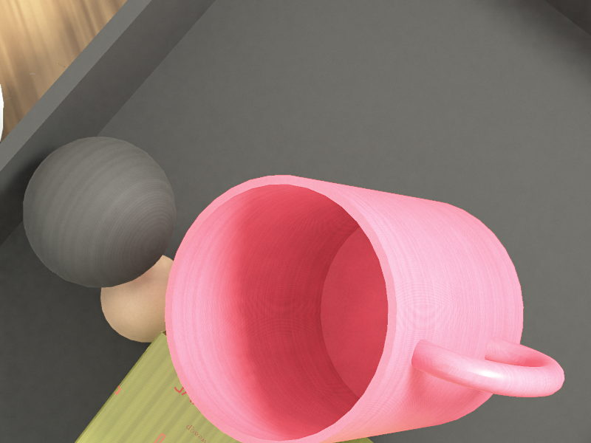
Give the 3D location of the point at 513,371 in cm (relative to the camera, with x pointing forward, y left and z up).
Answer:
(40.4, -6.9, -4.8)

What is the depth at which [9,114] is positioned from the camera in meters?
0.598

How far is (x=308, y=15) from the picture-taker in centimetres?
60.4

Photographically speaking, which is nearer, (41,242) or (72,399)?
(41,242)

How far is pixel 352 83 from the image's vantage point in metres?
0.597

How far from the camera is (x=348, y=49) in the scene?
1.970ft

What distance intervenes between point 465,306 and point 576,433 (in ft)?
0.518

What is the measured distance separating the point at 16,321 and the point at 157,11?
15.5cm

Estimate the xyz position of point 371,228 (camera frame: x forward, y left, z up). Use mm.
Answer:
(403, -24, -2)

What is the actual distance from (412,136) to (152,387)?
7.22 inches

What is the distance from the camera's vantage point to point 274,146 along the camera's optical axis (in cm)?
59.2

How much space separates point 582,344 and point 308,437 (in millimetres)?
208

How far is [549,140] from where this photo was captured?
0.592 m

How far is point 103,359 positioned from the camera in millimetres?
575

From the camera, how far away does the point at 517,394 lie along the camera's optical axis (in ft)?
1.334

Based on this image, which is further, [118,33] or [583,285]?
[583,285]

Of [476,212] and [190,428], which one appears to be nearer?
[190,428]
